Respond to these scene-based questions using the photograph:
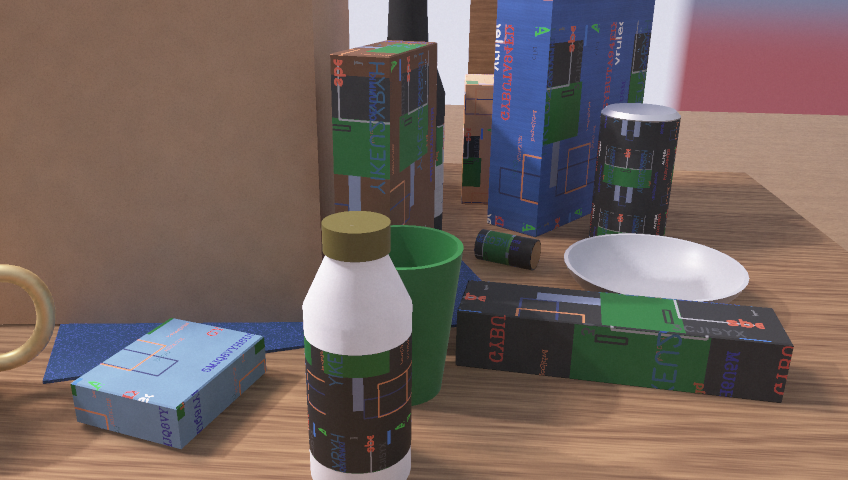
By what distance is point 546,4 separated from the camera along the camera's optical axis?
60.3 centimetres

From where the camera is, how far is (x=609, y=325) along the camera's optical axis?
42.4 centimetres

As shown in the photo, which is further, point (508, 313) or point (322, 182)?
point (322, 182)

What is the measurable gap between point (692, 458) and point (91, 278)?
386 mm

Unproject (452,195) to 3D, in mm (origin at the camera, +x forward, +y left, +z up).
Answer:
(793, -31, 49)

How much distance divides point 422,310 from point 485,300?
8.0cm

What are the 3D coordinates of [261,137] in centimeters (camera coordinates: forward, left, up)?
(45.6, 10.2, 6.4)

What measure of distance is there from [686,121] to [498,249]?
14.400 feet

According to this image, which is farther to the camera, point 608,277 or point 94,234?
point 608,277

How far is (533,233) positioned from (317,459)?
1.248 feet

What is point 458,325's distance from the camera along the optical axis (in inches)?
17.45

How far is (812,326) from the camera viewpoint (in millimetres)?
511

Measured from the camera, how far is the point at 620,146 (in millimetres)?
608

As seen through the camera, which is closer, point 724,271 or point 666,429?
point 666,429

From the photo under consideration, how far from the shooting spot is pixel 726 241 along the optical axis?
2.198 feet

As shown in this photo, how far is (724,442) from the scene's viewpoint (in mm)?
384

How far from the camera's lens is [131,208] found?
468 millimetres
